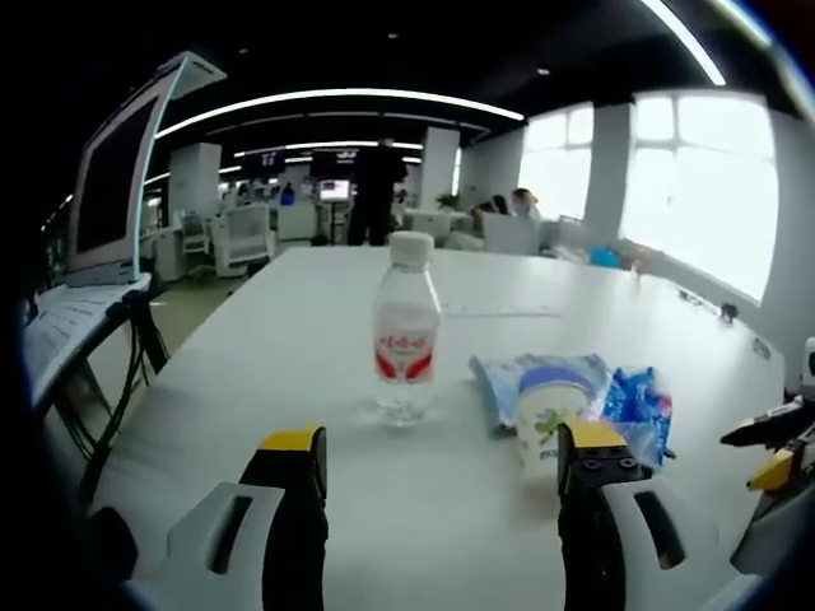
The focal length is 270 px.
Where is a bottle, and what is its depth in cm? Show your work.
Location: (405, 306)
Endpoints: (373, 329), (437, 329)
Apparent size = 437 - 373 = 64 px
Physical size ≈ 4.9 cm
Depth = focal length · physical size / apparent size = 270 · 4.9 / 64 = 20.7 cm
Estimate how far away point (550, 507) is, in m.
0.168
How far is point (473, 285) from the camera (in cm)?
67.6
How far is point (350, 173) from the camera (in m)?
2.860
